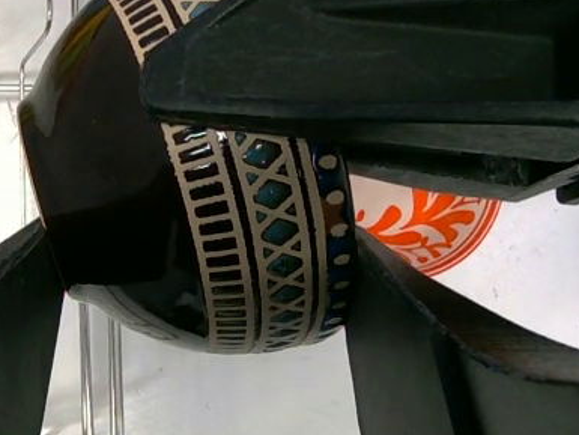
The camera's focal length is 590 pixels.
- Is the separation between the surface at (71,77) and the camera under 300mm? True or false?
= true
- Who is nearer to the camera, the surface at (251,142) or the surface at (530,321)?
= surface at (251,142)
- How far is the surface at (384,234) from where the picture was taken? (in millimetres) Leave out the unit.
= 334
- Give me the range from the camera to the surface at (489,73). (in millimetres) Leave out the unit.
= 105
- If I'm looking through this camera, how far away is the surface at (439,231)? (in millimetres) Leave out the unit.
= 329
- What distance is the surface at (519,164) from the camera at? (in millimetres) Leave out the unit.
= 128
- how far is it the surface at (530,321) to the surface at (251,142)
(in millimetres) Leave out the unit.
= 374
